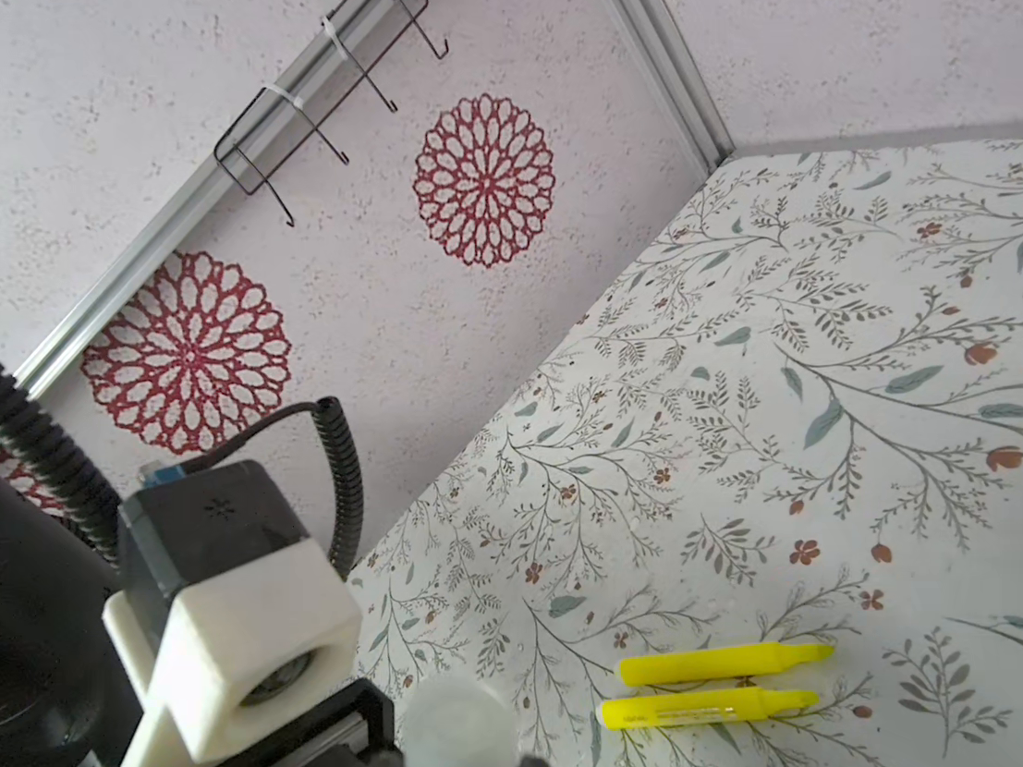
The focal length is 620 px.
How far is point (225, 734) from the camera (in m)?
0.113
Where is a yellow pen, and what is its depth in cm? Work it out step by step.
Location: (748, 703)
Edge pixels: (600, 714), (817, 699)
Span in the image = sqrt((817 - 600)^2 + (714 - 699)^2) = 218 px
Real span: about 11.7 cm
Depth = focal length * real span / span in the image = 620 * 11.7 / 218 = 33.3 cm
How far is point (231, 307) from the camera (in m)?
0.671
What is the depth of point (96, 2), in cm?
55.3
